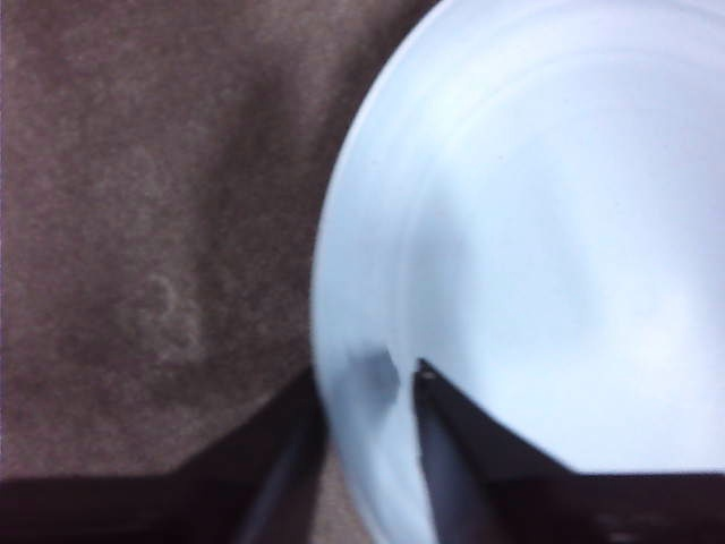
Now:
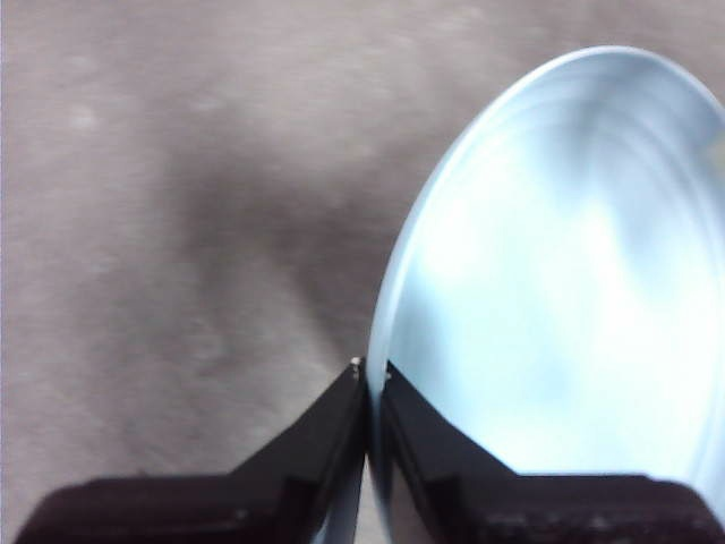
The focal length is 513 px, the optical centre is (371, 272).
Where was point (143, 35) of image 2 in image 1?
out of view
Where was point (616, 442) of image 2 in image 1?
out of view
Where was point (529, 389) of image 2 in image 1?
out of view
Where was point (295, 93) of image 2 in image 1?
out of view
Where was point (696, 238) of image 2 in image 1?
out of view
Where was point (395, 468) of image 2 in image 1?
on the gripper
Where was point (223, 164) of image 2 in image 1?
out of view
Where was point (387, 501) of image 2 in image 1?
on the gripper
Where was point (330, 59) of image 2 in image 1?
out of view
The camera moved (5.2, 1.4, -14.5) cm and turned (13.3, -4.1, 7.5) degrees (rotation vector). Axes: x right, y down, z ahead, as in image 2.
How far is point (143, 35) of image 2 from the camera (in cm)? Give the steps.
Match in image 1: out of view, so can't triangulate
Estimated depth ≈ 32.3 cm
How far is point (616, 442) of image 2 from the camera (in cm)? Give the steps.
Match in image 1: out of view, so can't triangulate
Estimated depth ≈ 19.7 cm
